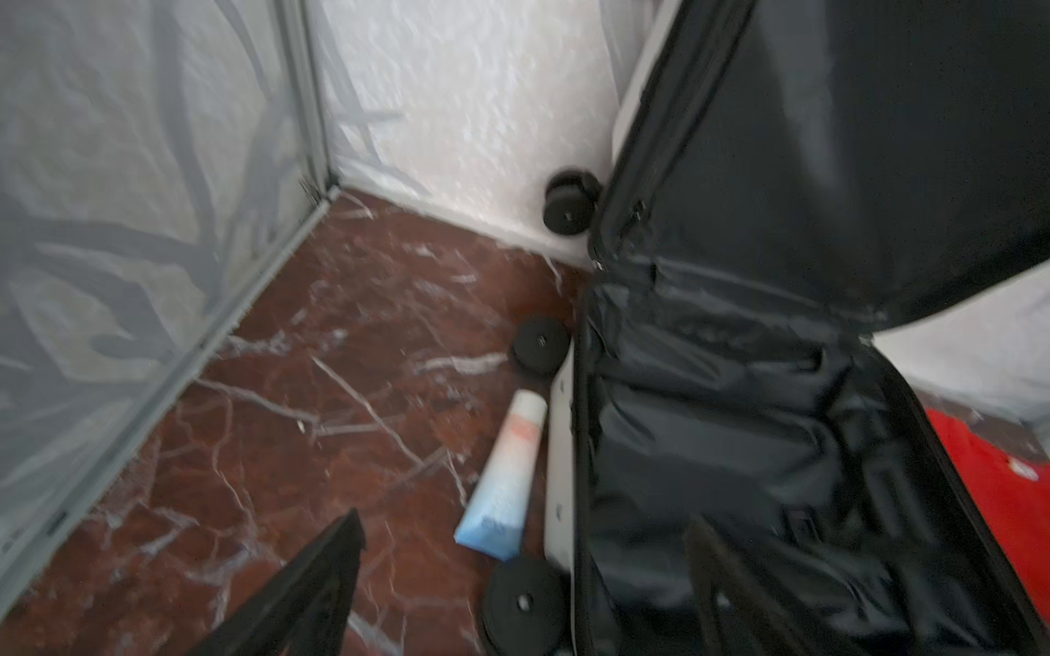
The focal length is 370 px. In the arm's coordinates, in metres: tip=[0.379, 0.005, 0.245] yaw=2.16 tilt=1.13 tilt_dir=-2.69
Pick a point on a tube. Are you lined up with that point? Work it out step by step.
Tube: pixel (490, 527)
Going straight down, the gripper lands at: (432, 597)
Error right in the image ~ 0.040 m
Error up in the image ~ 0.044 m
Image right, in the arm's axes = (cos(yaw), sin(yaw)) = (cos(2.16), sin(2.16)) = (-0.556, 0.831)
Image up, in the arm's axes = (-sin(yaw), cos(yaw)) = (-0.831, -0.556)
Move = error right * image right + error up * image up = 0.040 * (-0.556, 0.831) + 0.044 * (-0.831, -0.556) = (-0.059, 0.009) m
Goal = tip + move = (0.379, 0.005) + (-0.059, 0.009) = (0.320, 0.014) m
Distance to move = sqrt((-0.059)**2 + 0.009**2) = 0.060 m
Lined up (within 0.02 m)? 0.060 >= 0.02, so no
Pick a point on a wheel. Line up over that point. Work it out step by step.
Wheel: pixel (566, 208)
Going straight down, the gripper lands at: (432, 597)
Error right in the image ~ 0.088 m
Error up in the image ~ 0.313 m
Image right, in the arm's axes = (cos(yaw), sin(yaw)) = (cos(2.16), sin(2.16)) = (-0.556, 0.831)
Image up, in the arm's axes = (-sin(yaw), cos(yaw)) = (-0.831, -0.556)
Move = error right * image right + error up * image up = 0.088 * (-0.556, 0.831) + 0.313 * (-0.831, -0.556) = (-0.309, -0.101) m
Goal = tip + move = (0.379, 0.005) + (-0.309, -0.101) = (0.070, -0.096) m
Distance to move = sqrt((-0.309)**2 + (-0.101)**2) = 0.325 m
Lined up to begin with (within 0.02 m)? 0.325 >= 0.02, so no
